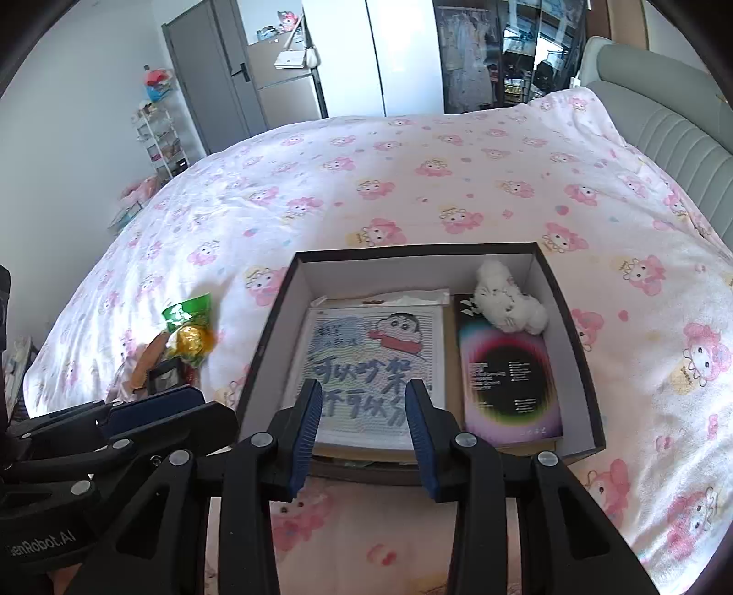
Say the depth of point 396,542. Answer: approx. 7.3 in
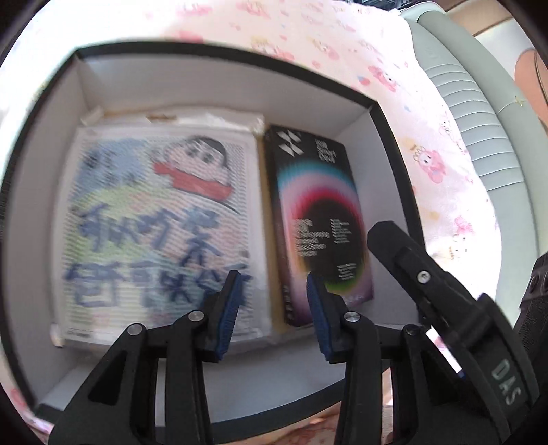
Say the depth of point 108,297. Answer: approx. 3.9 in
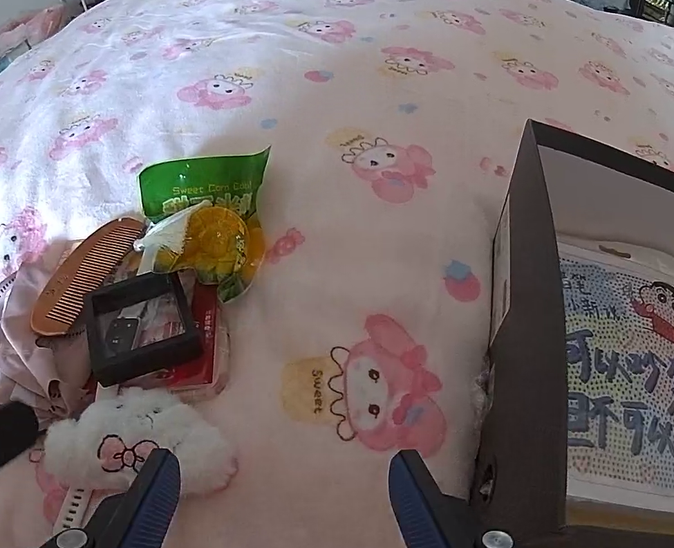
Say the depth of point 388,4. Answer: approx. 23.5 in
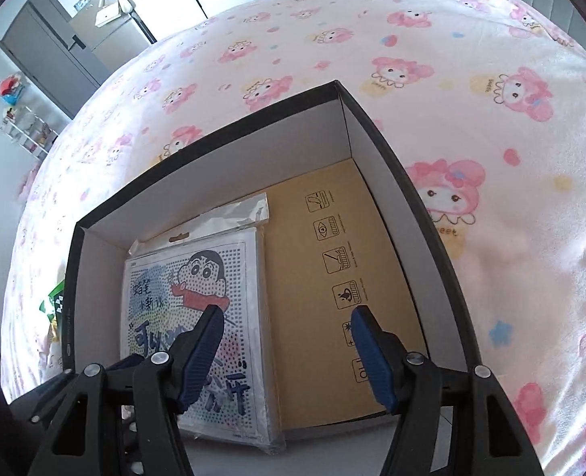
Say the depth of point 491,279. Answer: approx. 5.4 in
